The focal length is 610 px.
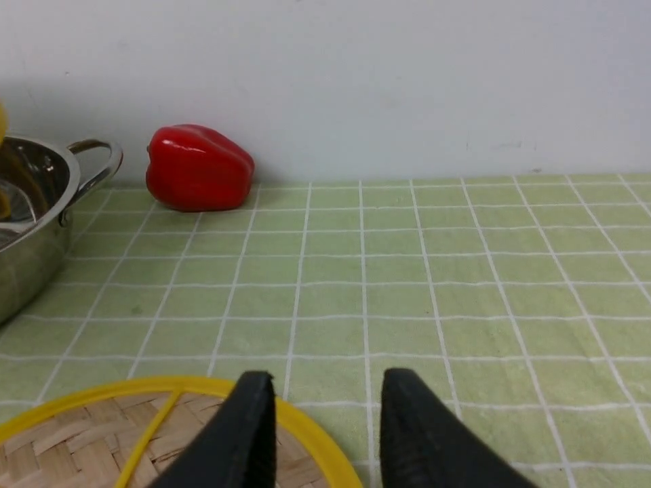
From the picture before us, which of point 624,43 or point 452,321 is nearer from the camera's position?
point 452,321

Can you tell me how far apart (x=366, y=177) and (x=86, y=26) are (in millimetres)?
287

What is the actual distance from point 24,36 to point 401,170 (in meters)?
0.36

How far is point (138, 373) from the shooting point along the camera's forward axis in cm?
37.7

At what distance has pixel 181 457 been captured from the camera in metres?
0.08

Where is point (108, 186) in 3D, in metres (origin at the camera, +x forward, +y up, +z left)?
(0.614, 0.058, 0.219)

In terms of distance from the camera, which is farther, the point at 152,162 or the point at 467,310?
the point at 152,162

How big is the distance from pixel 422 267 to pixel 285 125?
204 mm

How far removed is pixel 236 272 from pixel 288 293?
0.168 ft

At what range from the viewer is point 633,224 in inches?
20.18

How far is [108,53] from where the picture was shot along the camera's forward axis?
0.55 metres

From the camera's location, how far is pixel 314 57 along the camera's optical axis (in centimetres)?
54.5

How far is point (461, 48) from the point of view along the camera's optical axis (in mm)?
536

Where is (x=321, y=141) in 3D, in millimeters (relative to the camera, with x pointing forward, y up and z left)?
(588, 98, 4)

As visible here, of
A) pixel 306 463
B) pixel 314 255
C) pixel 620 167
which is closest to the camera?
pixel 306 463

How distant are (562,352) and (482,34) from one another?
0.28 m

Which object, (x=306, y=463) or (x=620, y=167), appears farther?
(x=620, y=167)

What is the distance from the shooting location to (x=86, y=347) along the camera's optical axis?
0.40 meters

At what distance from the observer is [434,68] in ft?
1.79

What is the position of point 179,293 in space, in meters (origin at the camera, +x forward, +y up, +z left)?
(0.452, -0.036, 0.108)

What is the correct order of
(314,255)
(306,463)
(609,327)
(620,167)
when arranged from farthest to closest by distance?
(620,167), (314,255), (609,327), (306,463)

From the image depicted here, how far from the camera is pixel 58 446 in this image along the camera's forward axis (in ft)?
0.96

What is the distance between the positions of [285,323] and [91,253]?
7.68 inches
